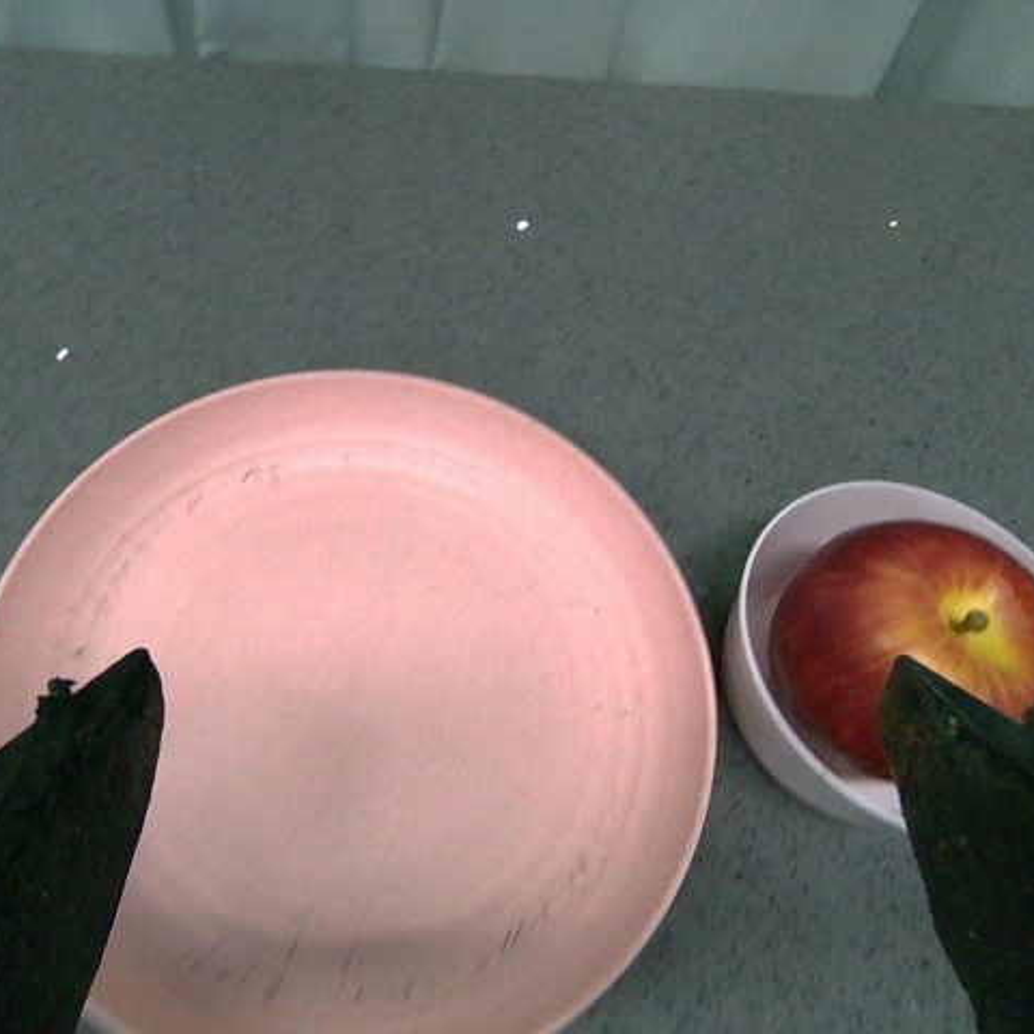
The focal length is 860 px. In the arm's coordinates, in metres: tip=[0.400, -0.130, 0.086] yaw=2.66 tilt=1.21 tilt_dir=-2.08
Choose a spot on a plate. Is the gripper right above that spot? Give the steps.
Plate: pixel (339, 690)
Spot straight below the gripper: (412, 994)
Gap right in the picture: about -0.026 m
Gap up in the picture: about 0.086 m
Picture right, in the arm's axes = (cos(yaw), sin(yaw)) = (cos(2.66), sin(2.66)) = (-0.886, 0.463)
Picture up, in the arm's axes = (-sin(yaw), cos(yaw)) = (-0.463, -0.886)
Move = gap right * picture right + gap up * picture up = -0.026 * (-0.886, 0.463) + 0.086 * (-0.463, -0.886) = (-0.017, -0.088) m
Goal = tip + move = (0.400, -0.130) + (-0.017, -0.088) = (0.383, -0.218) m
Length of the move = sqrt((-0.017)^2 + (-0.088)^2) = 0.090 m
Lined up (within 0.02 m)? 0.090 >= 0.02, so no
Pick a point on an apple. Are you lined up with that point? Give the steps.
Apple: pixel (920, 625)
Spot straight below the gripper: (412, 994)
Gap right in the picture: about 0.132 m
Gap up in the picture: about 0.079 m
Picture right, in the arm's axes = (cos(yaw), sin(yaw)) = (cos(2.66), sin(2.66)) = (-0.886, 0.463)
Picture up, in the arm's axes = (-sin(yaw), cos(yaw)) = (-0.463, -0.886)
Move = gap right * picture right + gap up * picture up = 0.132 * (-0.886, 0.463) + 0.079 * (-0.463, -0.886) = (-0.154, -0.009) m
Goal = tip + move = (0.400, -0.130) + (-0.154, -0.009) = (0.246, -0.139) m
Length of the move = sqrt((-0.154)^2 + (-0.009)^2) = 0.154 m
Lined up (within 0.02 m)? 0.154 >= 0.02, so no
